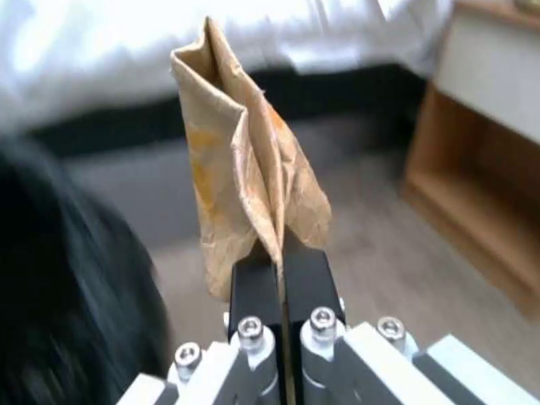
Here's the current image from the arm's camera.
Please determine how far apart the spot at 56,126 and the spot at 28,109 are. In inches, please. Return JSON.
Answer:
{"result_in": 1.7}
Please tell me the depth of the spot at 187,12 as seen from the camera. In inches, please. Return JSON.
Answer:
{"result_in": 21.0}
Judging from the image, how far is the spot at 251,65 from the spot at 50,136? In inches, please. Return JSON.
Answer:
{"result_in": 13.7}
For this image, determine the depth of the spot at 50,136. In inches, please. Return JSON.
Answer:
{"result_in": 20.0}
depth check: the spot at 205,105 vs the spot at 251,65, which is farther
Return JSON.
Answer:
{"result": "spot at 251,65"}
